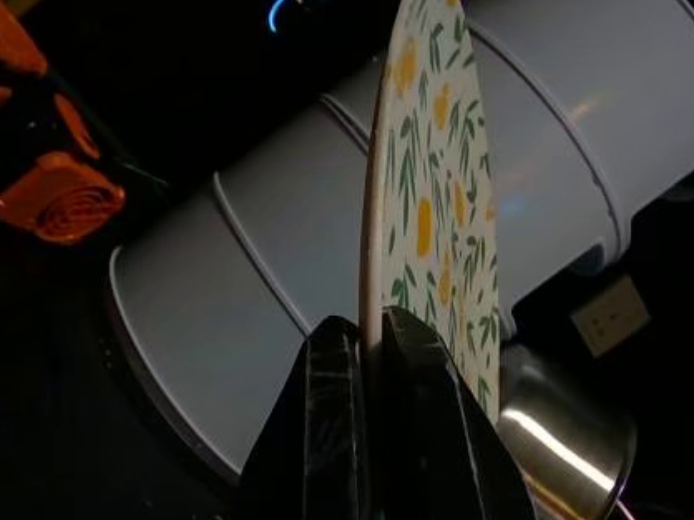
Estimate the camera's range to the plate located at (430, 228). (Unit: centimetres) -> 14.8 cm
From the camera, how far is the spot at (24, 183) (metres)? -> 0.368 m
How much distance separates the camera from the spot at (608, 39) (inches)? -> 16.5 in
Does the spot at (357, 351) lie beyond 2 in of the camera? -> yes
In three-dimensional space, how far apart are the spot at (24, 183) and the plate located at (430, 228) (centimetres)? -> 29.9 cm
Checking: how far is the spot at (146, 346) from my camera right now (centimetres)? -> 41.8 cm
